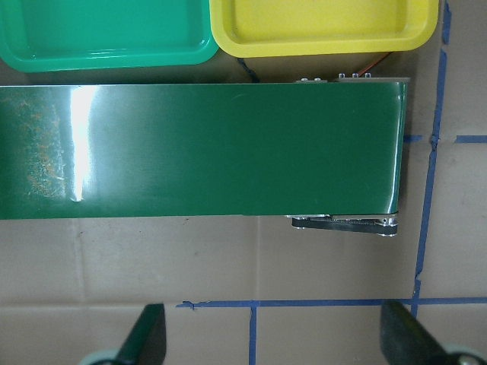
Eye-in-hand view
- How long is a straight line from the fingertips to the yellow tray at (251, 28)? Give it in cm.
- 36.2 cm
